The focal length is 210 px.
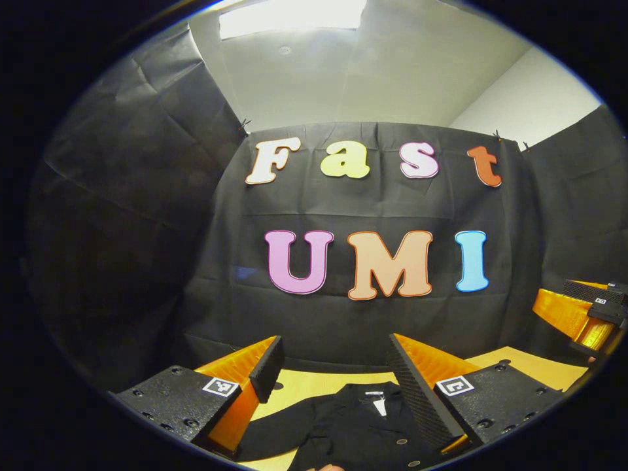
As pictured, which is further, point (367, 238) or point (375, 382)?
point (367, 238)

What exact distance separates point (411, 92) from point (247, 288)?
2.32m

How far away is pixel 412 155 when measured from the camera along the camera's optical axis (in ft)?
2.62

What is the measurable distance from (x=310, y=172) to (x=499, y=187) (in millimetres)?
918

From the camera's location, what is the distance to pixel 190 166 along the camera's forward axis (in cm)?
70.5

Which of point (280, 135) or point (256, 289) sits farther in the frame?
point (280, 135)

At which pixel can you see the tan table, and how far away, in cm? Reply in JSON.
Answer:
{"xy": [297, 386], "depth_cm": 48.2}

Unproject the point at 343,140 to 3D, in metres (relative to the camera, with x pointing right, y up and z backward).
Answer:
(0.133, 0.542, -0.931)

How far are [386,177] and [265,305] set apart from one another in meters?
0.81

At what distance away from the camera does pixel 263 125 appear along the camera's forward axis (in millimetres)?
2143

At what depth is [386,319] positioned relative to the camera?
0.70m

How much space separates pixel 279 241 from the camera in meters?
0.88

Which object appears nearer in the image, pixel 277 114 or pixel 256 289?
pixel 256 289

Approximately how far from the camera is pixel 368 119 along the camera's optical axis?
195.3 cm

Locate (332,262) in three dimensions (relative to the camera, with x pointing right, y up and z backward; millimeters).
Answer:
(71, -119, -791)

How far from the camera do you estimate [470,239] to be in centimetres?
65.6

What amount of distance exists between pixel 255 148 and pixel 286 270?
30.99 inches

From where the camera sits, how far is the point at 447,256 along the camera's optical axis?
2.233 feet

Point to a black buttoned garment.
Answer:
[357,426]
